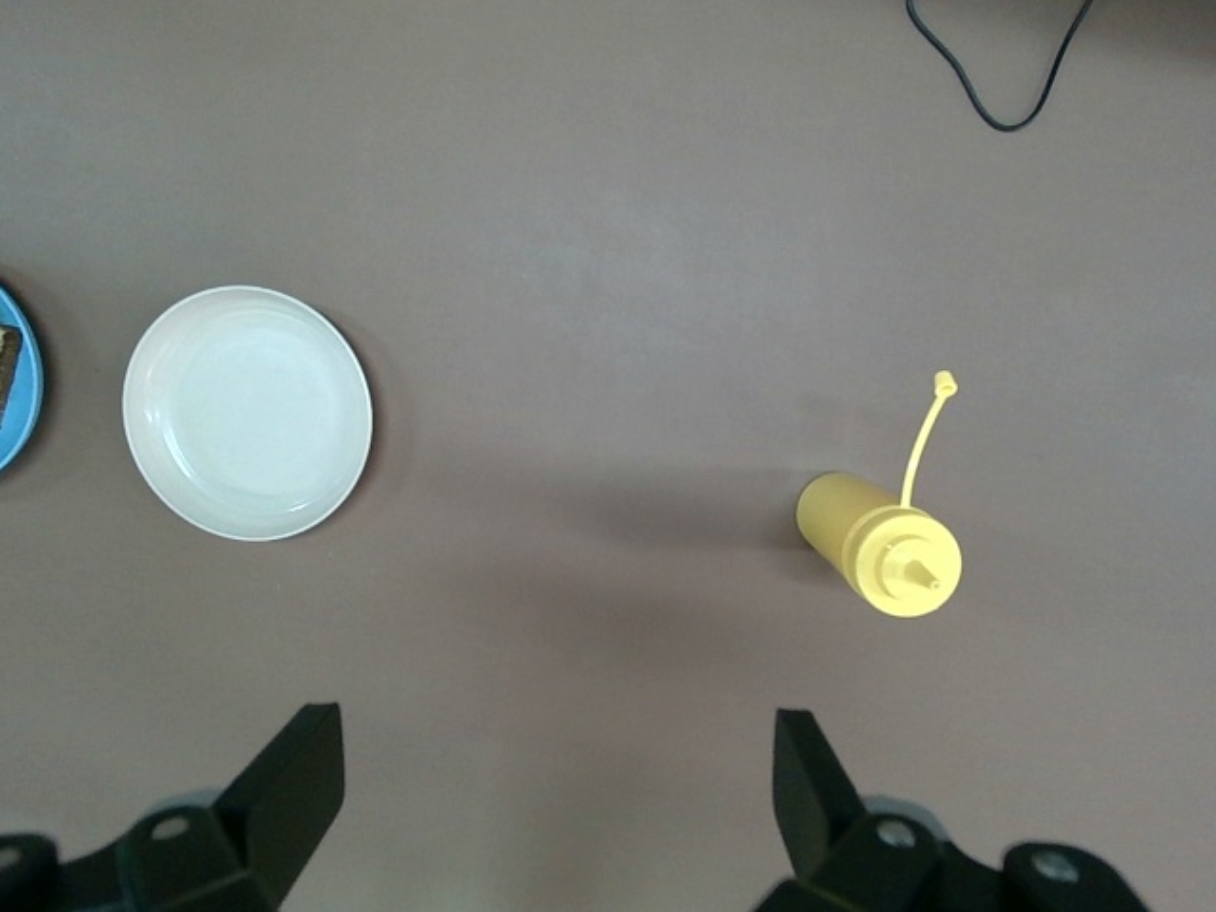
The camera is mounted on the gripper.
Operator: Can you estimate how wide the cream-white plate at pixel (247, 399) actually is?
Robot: 19.6 cm
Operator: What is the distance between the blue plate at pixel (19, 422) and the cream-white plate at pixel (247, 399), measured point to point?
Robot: 19.0 cm
